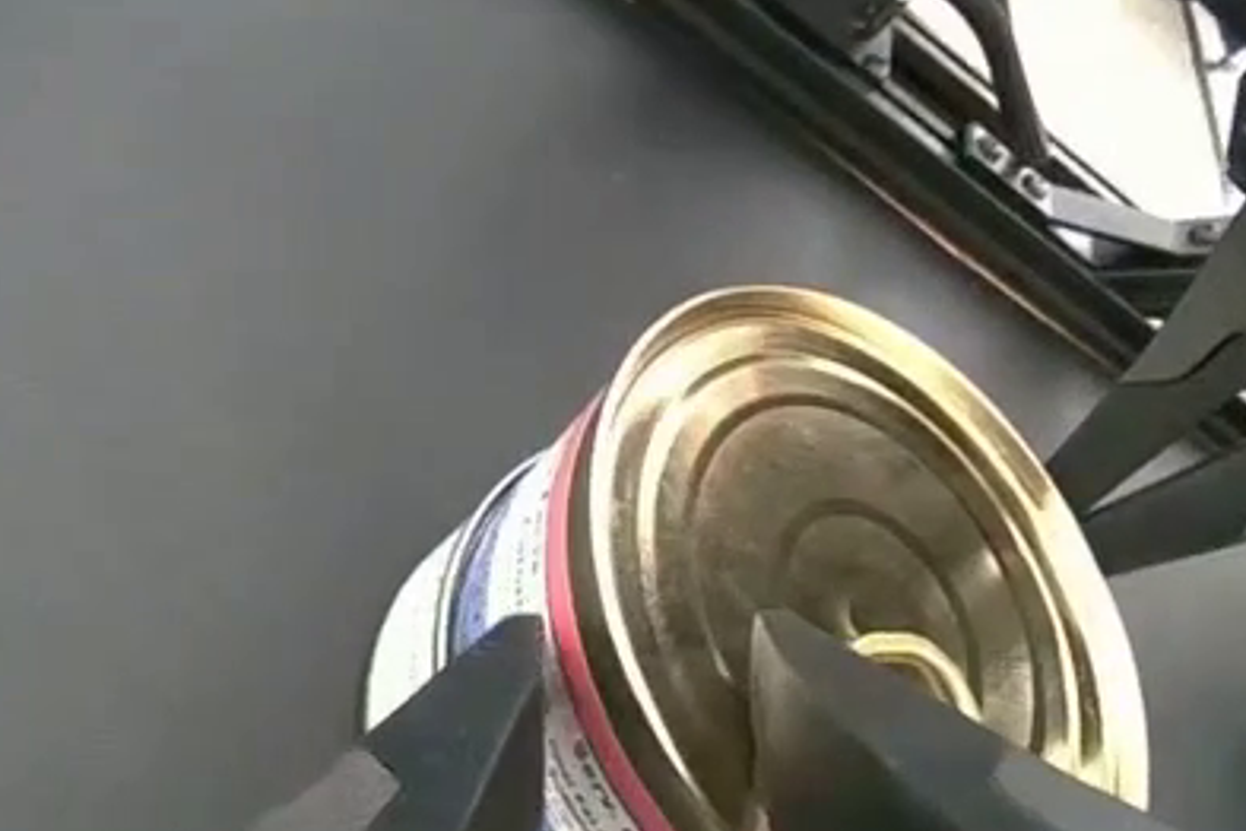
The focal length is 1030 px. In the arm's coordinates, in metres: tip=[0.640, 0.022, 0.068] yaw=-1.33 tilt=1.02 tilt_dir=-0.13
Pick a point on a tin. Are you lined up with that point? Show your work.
Tin: pixel (784, 471)
Spot straight below the gripper: (639, 674)
Offset right in the image ~ 0.021 m
Offset up in the image ~ 0.031 m
Image right, in the arm's axes = (cos(yaw), sin(yaw)) = (cos(-1.33), sin(-1.33)) = (0.238, -0.971)
Image up, in the arm's axes = (-sin(yaw), cos(yaw)) = (0.971, 0.238)
Move = offset right * image right + offset up * image up = 0.021 * (0.238, -0.971) + 0.031 * (0.971, 0.238) = (0.035, -0.013) m
Goal = tip + move = (0.640, 0.022) + (0.035, -0.013) = (0.675, 0.009) m
Distance to move = sqrt(0.035**2 + (-0.013)**2) = 0.037 m
Lined up (within 0.02 m)? 0.037 >= 0.02, so no
